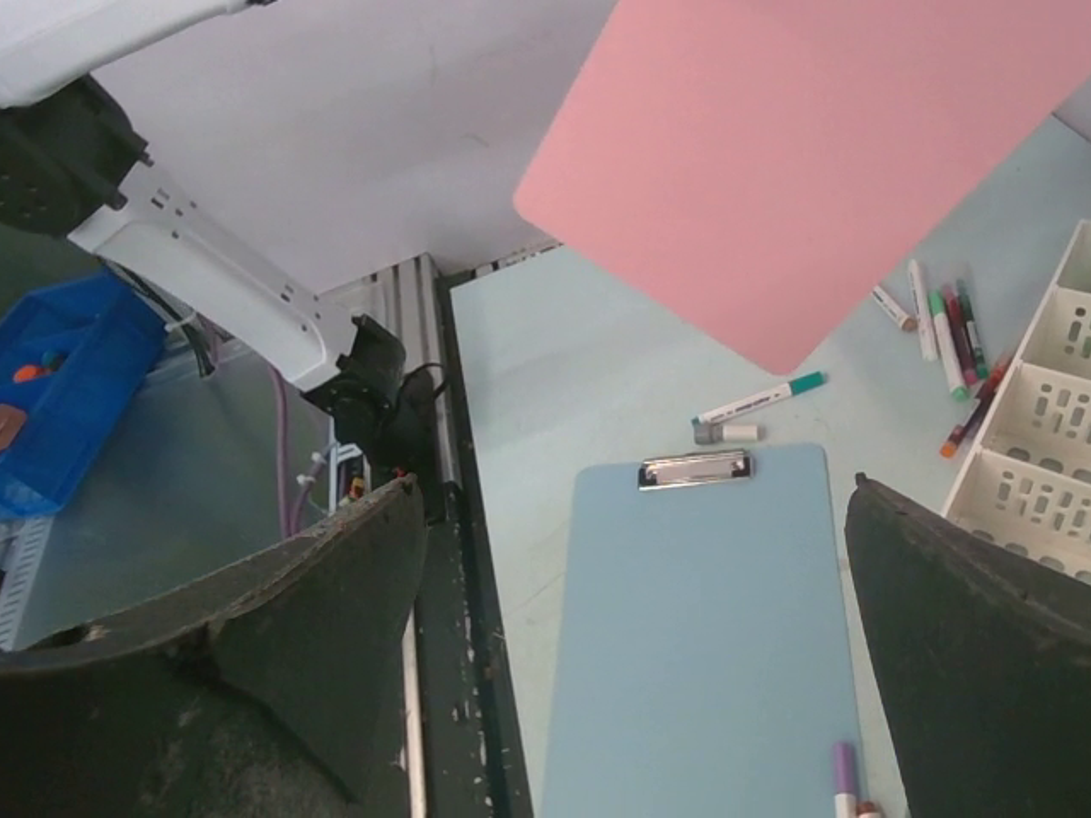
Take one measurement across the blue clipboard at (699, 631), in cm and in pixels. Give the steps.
Actual span ≈ 21.6 cm
Endpoints: (561, 631), (846, 631)
Span in the image = 846 − 561 = 285 px
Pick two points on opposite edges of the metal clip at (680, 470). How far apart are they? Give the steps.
Actual span ≈ 9.9 cm
Endpoints: (638, 475), (752, 463)
Span in the image = √((752 − 638)² + (475 − 463)²) = 115 px
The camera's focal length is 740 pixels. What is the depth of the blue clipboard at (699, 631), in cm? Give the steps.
Distance from the camera = focal length × actual span / span in the image = 740 × 21.6 / 285 = 56.1 cm
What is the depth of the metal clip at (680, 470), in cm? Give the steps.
Distance from the camera = focal length × actual span / span in the image = 740 × 9.9 / 115 = 63.7 cm
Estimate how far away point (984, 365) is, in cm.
62.4
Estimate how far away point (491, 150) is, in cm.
85.8
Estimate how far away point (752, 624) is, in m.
0.54
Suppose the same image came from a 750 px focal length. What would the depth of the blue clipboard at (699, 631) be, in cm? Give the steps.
Distance from the camera = focal length × actual span / span in the image = 750 × 21.6 / 285 = 56.8 cm
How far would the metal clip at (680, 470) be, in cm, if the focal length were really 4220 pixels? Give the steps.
Distance from the camera = focal length × actual span / span in the image = 4220 × 9.9 / 115 = 363.3 cm
